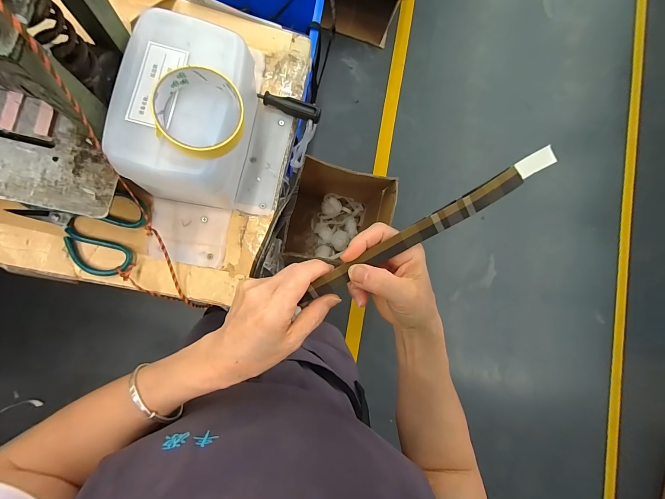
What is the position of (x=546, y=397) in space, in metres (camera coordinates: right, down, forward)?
(1.001, 0.693, 1.411)

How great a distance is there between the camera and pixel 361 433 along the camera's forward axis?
27.5 cm

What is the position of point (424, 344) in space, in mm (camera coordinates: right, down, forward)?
(88, 90, 286)

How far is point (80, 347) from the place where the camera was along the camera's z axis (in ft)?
3.888

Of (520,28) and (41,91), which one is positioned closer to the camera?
(41,91)

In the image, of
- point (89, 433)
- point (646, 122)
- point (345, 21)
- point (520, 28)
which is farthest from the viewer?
point (646, 122)

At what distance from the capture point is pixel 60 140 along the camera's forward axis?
0.346 m

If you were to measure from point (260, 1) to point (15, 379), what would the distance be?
5.296 ft

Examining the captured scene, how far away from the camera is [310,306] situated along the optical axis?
0.250 metres

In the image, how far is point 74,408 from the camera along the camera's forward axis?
0.820 ft

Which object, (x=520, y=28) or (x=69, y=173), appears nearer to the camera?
(x=69, y=173)

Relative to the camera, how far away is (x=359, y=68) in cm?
137.3

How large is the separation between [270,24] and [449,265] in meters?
1.169

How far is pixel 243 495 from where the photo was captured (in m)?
0.191

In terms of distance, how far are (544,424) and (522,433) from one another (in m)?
0.118

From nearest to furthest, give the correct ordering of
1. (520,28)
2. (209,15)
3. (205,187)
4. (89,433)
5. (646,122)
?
(89,433)
(205,187)
(209,15)
(520,28)
(646,122)

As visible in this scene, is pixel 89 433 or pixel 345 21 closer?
pixel 89 433

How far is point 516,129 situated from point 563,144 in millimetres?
237

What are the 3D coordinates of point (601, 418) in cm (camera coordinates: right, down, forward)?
(129.3, 81.3, 145.0)

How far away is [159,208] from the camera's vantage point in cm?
43.8

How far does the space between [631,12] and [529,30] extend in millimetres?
611

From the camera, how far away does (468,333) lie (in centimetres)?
134.2

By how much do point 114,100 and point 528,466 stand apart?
1.855 meters
